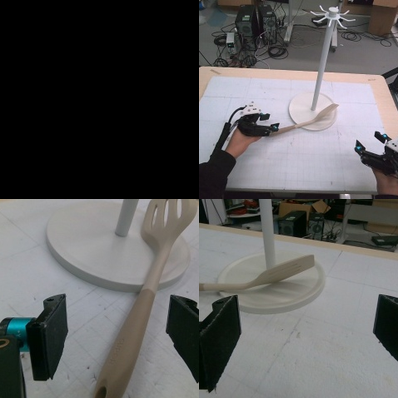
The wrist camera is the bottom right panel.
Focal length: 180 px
how far the spot at x=210, y=213 from the spatula @ x=237, y=285
I need it in centimeters. 246.4 cm
how far the spot at x=335, y=208 from the spot at x=309, y=244
I need it in centimeters. 261.5 cm
how far the spot at x=218, y=233 from the spot at x=210, y=270
I need it in centimeters. 25.3 cm
how far the spot at x=273, y=365 from the spot at x=206, y=340
I need it in centimeters. 16.2 cm
